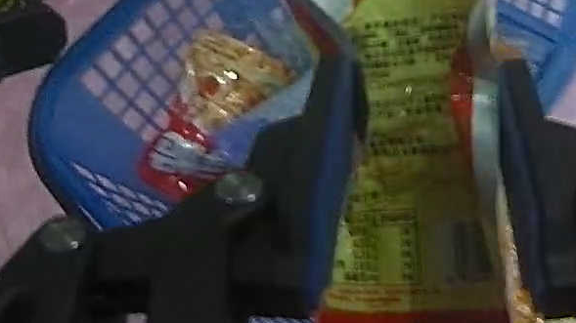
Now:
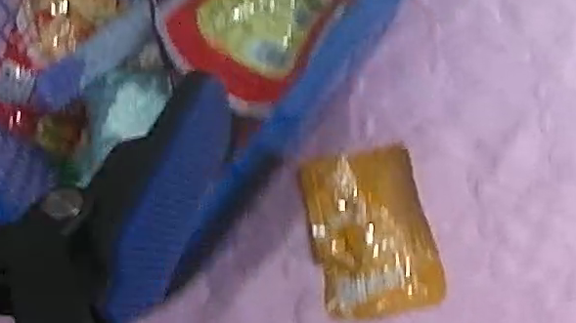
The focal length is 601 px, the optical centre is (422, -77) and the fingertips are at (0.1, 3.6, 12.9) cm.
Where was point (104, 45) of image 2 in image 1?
[272, 107]
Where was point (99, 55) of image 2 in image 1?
[267, 114]
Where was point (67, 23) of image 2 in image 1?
[235, 92]
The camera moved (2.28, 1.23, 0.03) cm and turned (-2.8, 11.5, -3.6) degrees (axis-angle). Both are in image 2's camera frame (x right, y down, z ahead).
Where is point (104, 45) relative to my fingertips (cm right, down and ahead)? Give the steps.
In image 1: (272, 107)
Lens distortion: too large to triangulate
Depth ≈ 23.2 cm
Right of the camera ≈ -13.9 cm
Down from the camera ≈ 5.3 cm
From the fingertips = (right, down, depth) − fingertips = (-13.9, 5.3, 23.2) − (0.1, 3.6, 12.9) = (-14.0, 1.7, 10.3) cm
Would the fingertips close on that exact spot? no
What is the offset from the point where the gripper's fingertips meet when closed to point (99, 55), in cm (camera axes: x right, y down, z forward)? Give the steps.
In image 1: (267, 114)
Lens distortion: too large to triangulate
Depth ≈ 22.9 cm
Right of the camera ≈ -14.0 cm
Down from the camera ≈ 5.7 cm
From the fingertips = (right, down, depth) − fingertips = (-14.0, 5.7, 22.9) − (0.1, 3.6, 12.9) = (-14.1, 2.1, 10.0) cm
Would the fingertips close on that exact spot? no
